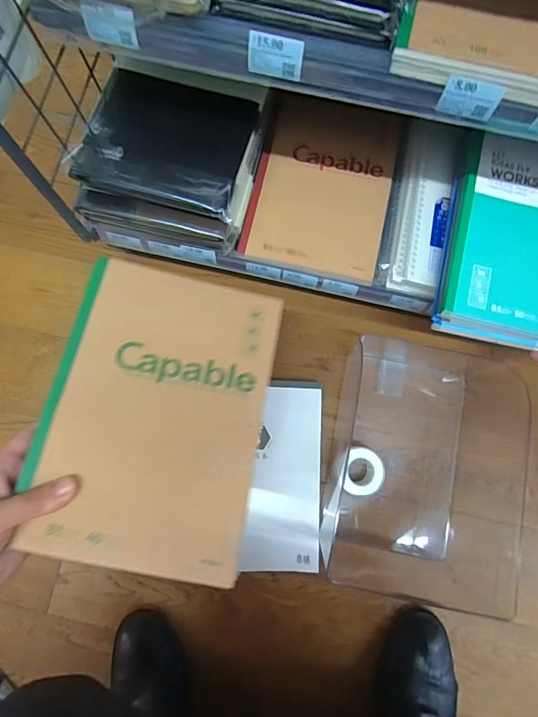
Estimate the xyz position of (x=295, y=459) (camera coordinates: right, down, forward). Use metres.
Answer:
(0.037, 0.142, 0.560)

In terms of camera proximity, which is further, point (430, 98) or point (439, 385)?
point (439, 385)

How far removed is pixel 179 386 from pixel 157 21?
0.31 meters

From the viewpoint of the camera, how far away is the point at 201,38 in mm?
336

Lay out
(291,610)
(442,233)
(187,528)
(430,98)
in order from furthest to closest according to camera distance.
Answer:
(291,610), (442,233), (430,98), (187,528)

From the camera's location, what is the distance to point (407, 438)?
57.9 cm

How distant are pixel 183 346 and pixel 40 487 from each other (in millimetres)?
157

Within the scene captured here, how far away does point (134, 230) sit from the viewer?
1.647 ft

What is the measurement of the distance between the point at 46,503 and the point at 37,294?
0.43 m

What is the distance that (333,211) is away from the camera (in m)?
0.52

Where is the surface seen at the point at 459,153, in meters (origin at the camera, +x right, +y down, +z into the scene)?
(0.243, -0.261, 0.506)

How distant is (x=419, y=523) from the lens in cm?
56.0

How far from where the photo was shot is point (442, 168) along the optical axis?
507 millimetres

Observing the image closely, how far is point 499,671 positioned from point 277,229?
2.160ft

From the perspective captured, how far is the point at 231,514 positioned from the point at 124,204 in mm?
371

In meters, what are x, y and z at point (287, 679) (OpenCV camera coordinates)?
(0.024, 0.420, 0.519)

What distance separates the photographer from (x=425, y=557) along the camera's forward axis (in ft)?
1.80

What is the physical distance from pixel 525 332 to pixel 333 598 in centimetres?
42.5

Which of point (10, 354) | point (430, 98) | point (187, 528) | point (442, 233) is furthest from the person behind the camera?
point (10, 354)

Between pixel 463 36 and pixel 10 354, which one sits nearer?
pixel 463 36

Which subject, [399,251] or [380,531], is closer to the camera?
[399,251]

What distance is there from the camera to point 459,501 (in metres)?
0.57

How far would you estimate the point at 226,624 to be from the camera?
53.7 cm
